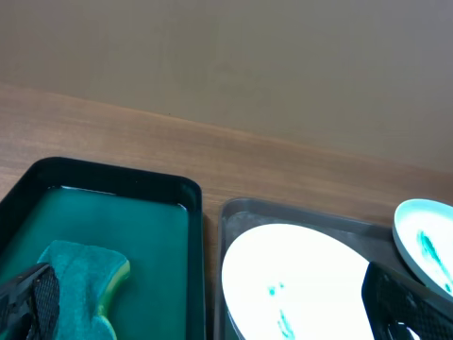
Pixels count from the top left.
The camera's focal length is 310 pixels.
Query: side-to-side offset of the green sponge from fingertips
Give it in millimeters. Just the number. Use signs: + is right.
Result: -95
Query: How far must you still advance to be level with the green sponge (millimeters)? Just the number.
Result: 115
